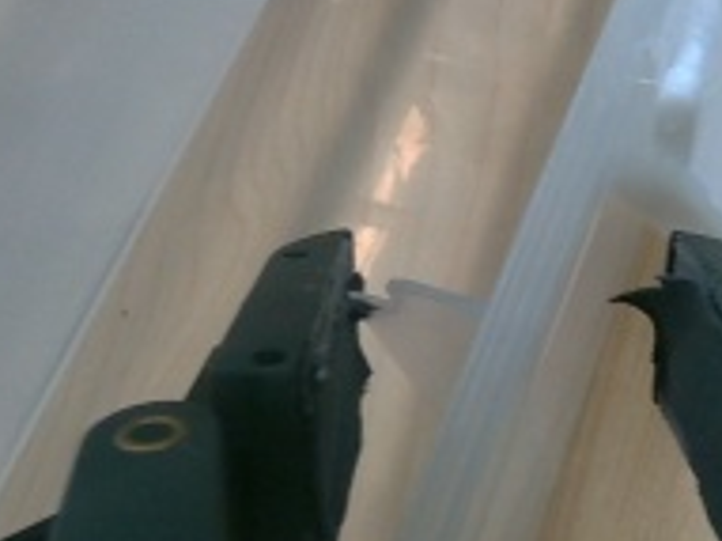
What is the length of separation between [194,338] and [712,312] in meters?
0.143

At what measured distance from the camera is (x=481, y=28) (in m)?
0.223

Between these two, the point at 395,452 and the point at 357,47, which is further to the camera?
the point at 357,47

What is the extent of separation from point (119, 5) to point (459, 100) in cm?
11.5

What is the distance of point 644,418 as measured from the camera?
0.168 metres

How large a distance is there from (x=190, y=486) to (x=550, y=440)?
0.388 ft

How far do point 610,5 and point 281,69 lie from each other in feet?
0.299

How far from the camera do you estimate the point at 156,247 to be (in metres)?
0.221

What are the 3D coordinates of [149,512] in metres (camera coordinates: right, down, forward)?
(-0.016, 0.019, 0.065)

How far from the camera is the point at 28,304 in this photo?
224mm

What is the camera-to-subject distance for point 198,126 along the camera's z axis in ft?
0.769

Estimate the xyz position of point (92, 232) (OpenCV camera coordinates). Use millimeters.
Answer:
(-71, -10, 228)

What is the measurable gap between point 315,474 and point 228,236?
0.140 meters

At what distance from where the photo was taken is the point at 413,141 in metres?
0.213

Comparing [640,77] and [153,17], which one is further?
[153,17]

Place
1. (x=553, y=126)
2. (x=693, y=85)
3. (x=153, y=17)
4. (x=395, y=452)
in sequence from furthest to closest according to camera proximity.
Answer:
(x=153, y=17) → (x=553, y=126) → (x=395, y=452) → (x=693, y=85)

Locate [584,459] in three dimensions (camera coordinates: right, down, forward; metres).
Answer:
(0.047, 0.040, 0.168)

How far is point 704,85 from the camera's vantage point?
91 mm

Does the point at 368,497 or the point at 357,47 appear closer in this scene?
the point at 368,497

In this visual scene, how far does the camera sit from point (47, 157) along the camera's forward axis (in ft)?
0.801

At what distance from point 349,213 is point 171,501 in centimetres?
14.7

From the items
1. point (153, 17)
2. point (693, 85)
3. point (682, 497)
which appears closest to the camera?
point (693, 85)

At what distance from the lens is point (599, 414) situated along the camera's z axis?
0.171m
